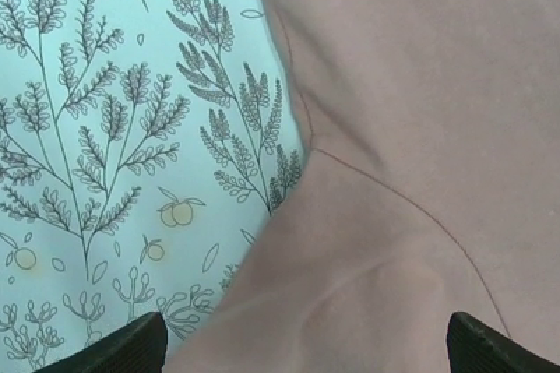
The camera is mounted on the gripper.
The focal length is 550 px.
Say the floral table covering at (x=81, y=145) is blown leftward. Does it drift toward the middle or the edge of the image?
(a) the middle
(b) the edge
(b) the edge
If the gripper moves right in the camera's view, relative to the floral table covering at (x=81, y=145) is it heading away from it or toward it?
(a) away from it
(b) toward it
(a) away from it
